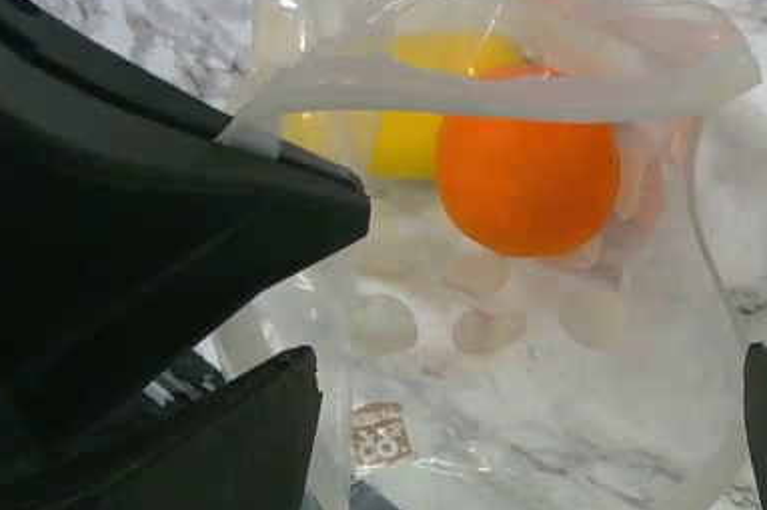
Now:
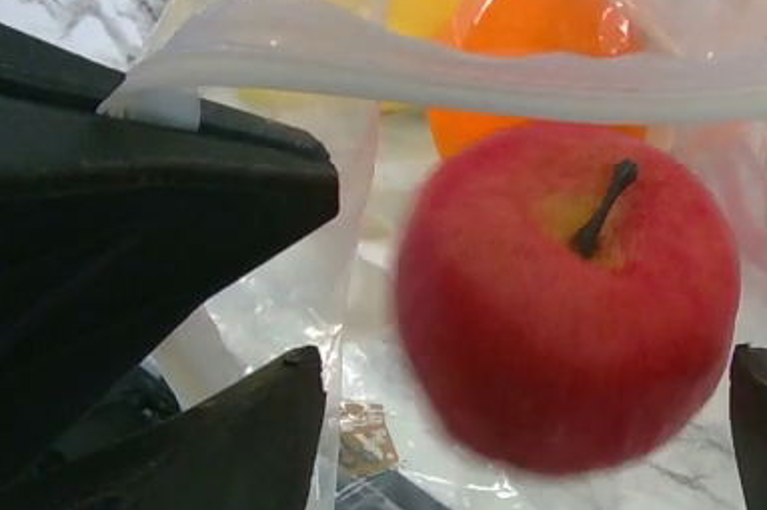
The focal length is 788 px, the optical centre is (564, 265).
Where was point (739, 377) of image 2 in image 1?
on the gripper
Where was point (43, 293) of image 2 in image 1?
moved
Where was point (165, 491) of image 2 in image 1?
on the gripper
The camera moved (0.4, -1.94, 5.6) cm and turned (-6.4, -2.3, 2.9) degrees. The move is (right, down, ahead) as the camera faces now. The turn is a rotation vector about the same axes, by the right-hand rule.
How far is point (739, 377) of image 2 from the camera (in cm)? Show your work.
Same point in image 1: it moves with the camera, so can't triangulate
Depth by eye ≈ 14.3 cm
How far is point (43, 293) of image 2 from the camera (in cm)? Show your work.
Same point in image 1: it moved, so can't triangulate
Depth by eye ≈ 9.6 cm
